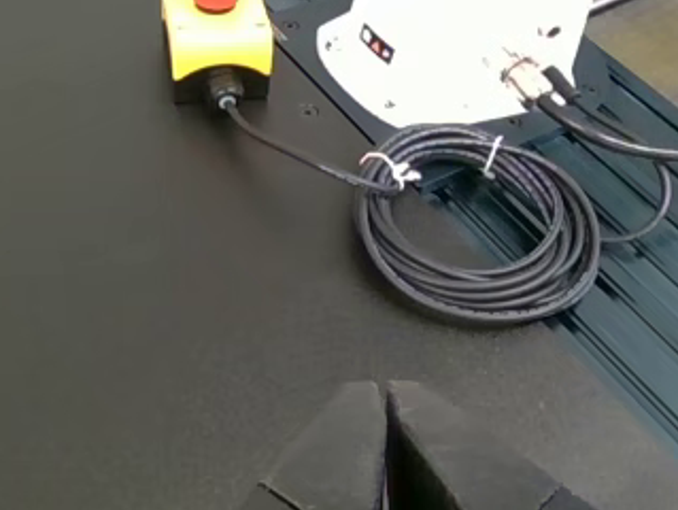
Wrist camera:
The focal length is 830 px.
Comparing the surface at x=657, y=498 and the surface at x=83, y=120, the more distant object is the surface at x=83, y=120.
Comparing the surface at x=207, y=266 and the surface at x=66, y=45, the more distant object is the surface at x=66, y=45.
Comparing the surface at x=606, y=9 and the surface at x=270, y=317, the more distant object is the surface at x=606, y=9.
